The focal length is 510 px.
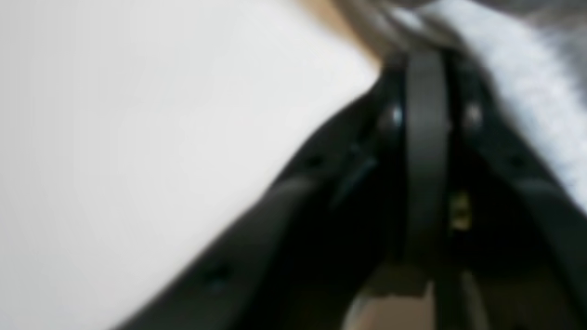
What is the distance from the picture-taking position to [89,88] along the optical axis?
0.147 metres

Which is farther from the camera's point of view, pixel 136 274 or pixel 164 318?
pixel 136 274

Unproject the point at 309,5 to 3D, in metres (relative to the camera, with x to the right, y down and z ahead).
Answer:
(0.005, -0.044, 0.140)

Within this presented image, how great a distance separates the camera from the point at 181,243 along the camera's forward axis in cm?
13.9

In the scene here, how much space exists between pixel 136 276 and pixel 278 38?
0.069 m

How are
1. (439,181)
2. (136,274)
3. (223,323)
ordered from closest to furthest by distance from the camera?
(223,323), (439,181), (136,274)

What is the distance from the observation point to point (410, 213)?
9.8 centimetres

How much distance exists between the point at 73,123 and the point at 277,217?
0.088 meters

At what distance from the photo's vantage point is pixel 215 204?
0.458 ft

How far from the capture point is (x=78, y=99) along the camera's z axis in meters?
0.147

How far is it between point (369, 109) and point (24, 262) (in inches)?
3.62

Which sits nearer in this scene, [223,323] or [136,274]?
[223,323]

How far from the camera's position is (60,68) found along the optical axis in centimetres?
14.8

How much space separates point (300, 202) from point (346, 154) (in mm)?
15

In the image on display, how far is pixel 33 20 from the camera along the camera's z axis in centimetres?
15.0

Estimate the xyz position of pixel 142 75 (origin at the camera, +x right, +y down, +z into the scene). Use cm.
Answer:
(-3.9, -2.4, 14.7)

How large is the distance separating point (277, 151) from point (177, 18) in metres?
0.047

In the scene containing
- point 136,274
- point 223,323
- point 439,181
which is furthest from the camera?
point 136,274

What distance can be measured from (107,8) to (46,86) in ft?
0.083

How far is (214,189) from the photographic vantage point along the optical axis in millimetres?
140

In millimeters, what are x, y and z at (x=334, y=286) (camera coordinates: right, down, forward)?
(8, 20, 89)

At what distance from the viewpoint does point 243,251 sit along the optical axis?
71 mm
